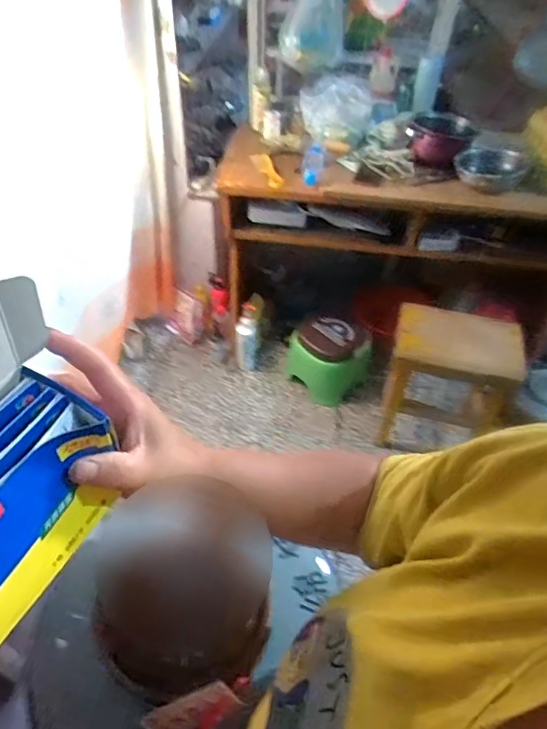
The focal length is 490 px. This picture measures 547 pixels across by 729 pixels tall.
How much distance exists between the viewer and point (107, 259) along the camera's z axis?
1.791 metres

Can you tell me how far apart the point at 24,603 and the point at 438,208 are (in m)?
1.451

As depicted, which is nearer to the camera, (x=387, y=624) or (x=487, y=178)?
(x=387, y=624)

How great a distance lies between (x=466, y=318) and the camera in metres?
1.564

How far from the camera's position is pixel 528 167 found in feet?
4.706

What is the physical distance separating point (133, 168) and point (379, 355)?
1077 mm

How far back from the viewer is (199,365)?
202.0 cm

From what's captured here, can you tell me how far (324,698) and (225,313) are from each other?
5.833 feet

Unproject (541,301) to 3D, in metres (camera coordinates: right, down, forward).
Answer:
(0.956, -0.223, 1.743)

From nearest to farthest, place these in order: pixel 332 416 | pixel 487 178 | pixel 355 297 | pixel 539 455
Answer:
pixel 539 455, pixel 487 178, pixel 332 416, pixel 355 297

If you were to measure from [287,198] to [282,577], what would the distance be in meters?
1.165

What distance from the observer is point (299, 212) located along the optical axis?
1540mm

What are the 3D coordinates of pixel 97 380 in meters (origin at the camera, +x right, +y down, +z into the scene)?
(-0.109, 0.010, 0.303)

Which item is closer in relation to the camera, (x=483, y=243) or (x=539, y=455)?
(x=539, y=455)

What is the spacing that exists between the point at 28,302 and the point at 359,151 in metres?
1.480

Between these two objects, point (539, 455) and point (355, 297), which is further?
point (355, 297)

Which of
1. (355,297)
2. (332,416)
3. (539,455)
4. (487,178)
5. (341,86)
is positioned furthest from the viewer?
(355,297)

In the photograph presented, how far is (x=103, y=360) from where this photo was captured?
301 millimetres

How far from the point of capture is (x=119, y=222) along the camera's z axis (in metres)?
1.718

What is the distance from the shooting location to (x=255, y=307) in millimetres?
1912

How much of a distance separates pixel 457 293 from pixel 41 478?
1.872 metres

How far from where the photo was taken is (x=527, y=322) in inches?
71.65

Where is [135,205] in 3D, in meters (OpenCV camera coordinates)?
(-0.475, -0.548, 1.695)
